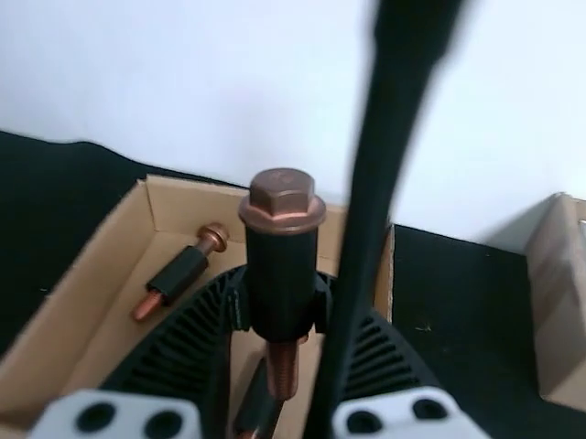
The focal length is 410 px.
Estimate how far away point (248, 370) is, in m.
0.228
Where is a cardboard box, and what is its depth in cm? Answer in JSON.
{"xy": [556, 247], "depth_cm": 24.4}
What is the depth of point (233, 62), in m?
0.254
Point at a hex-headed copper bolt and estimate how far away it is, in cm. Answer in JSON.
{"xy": [166, 288], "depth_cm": 24.6}
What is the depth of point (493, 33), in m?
0.205
